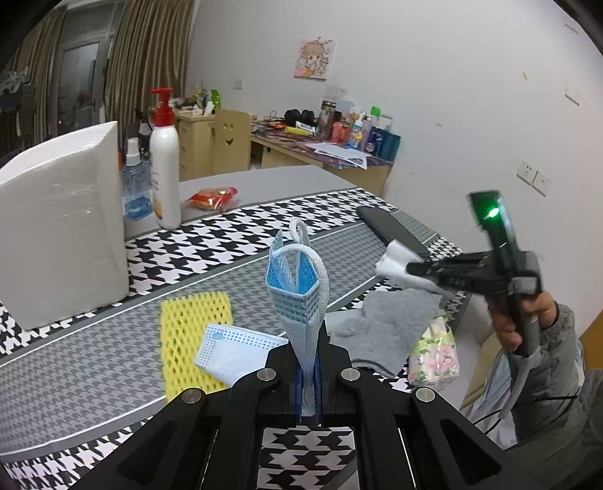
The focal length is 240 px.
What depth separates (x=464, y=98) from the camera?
770 mm

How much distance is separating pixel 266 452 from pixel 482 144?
122.9cm

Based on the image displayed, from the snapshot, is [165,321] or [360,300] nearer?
[165,321]

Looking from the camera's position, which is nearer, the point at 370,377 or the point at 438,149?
the point at 370,377

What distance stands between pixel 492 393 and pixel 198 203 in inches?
39.70

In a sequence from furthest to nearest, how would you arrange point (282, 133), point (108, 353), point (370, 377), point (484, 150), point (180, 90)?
point (180, 90) → point (282, 133) → point (484, 150) → point (108, 353) → point (370, 377)

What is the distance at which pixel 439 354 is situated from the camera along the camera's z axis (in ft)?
0.613

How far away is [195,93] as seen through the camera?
7.143ft

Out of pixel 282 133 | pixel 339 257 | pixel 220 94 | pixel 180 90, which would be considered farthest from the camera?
pixel 180 90

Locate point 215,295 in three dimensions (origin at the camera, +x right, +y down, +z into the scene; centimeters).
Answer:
(-8.2, 4.7, 21.8)

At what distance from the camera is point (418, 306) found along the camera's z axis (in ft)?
0.721

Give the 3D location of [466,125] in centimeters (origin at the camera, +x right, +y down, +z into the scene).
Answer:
(74.0, -56.6, 81.5)

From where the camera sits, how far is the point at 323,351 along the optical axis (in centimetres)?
8.7

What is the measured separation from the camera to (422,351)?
193 millimetres

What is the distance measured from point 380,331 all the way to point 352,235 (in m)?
0.200

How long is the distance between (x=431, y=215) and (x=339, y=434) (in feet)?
3.796

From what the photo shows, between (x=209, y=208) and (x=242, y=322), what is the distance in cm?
21.8

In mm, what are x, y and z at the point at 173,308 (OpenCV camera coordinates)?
(-116, 55, 191)

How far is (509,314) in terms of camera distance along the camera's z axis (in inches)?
7.16

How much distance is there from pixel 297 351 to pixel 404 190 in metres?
1.235

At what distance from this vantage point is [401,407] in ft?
0.197

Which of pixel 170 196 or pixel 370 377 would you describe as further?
pixel 170 196

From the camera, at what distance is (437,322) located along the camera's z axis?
0.214 metres
